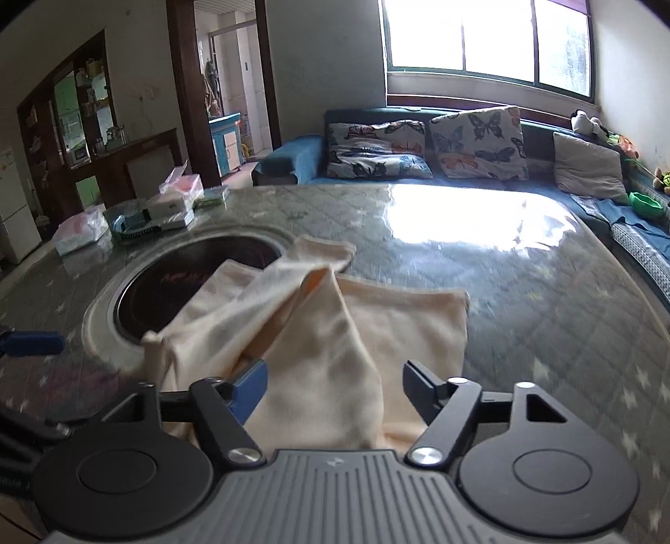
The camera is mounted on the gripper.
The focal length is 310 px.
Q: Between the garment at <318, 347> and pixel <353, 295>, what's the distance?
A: 9.6 cm
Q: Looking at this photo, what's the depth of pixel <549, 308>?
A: 27.2 cm
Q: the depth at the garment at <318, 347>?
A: 22.7 cm
